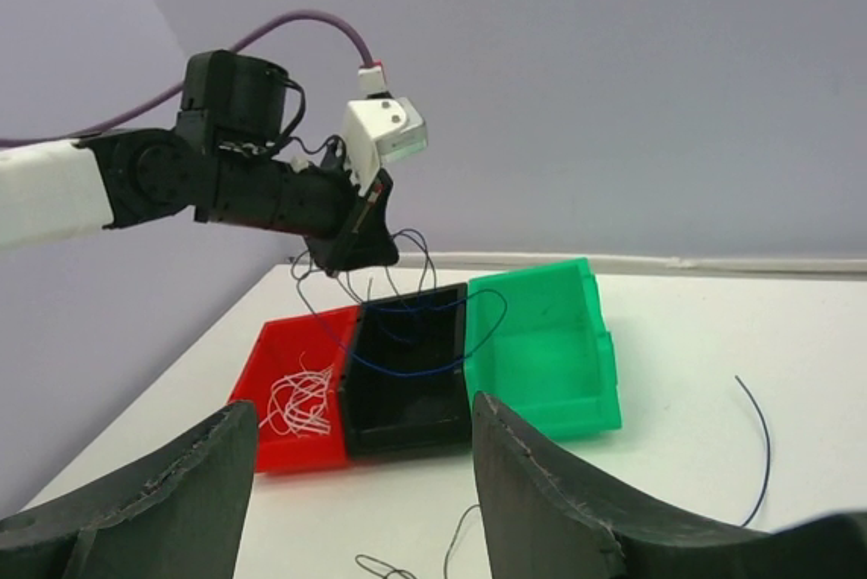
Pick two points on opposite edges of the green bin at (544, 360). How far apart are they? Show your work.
Physical size ≈ 11.7 cm
Opposite edges: (465, 368), (611, 342)
Size in pixels = √((611 - 465)² + (368 - 342)²) = 148 px
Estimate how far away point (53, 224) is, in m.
0.36
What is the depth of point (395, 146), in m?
0.45
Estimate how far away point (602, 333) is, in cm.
47.4
